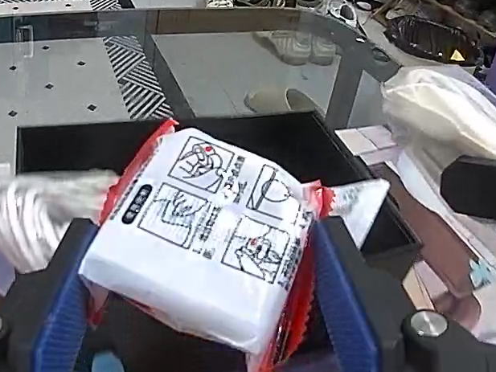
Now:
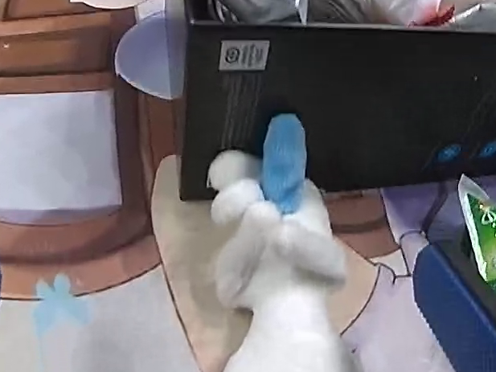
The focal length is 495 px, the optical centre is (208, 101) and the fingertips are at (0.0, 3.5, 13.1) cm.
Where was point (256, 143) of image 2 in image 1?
[89, 367]
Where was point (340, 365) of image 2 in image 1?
out of view
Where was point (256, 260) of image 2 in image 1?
out of view
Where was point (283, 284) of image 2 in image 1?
out of view
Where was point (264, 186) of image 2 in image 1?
out of view
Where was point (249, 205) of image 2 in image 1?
out of view
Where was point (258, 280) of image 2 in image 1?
out of view
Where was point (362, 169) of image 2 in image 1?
[187, 367]
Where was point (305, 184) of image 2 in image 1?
out of view
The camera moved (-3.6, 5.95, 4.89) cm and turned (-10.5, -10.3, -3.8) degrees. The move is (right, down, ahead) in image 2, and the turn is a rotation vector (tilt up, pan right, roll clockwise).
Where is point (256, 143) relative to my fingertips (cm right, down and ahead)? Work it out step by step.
Match in image 1: (89, 367)
Lens distortion: too large to triangulate
Depth ≈ 15.5 cm
Right of the camera = (x − centre x) × depth / focal length = (256 − 208) × 15.5 / 495 = 1.5 cm
Down from the camera = (y − centre y) × depth / focal length = (143 − 101) × 15.5 / 495 = 1.3 cm
From the fingertips = (right, down, depth) − fingertips = (1.5, 1.3, 15.5) − (0.0, 3.5, 13.1) = (1.5, -2.2, 2.4) cm
Would closing now pinch that exact spot? no
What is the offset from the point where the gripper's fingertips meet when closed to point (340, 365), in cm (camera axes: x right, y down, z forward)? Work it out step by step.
Match in image 1: out of view, so can't triangulate
Depth ≈ 11.2 cm
Right of the camera ≈ 3.4 cm
Down from the camera ≈ 6.9 cm
From the fingertips = (right, down, depth) − fingertips = (3.4, 6.9, 11.2) − (0.0, 3.5, 13.1) = (3.4, 3.4, -1.9) cm
Would closing now pinch that exact spot? no
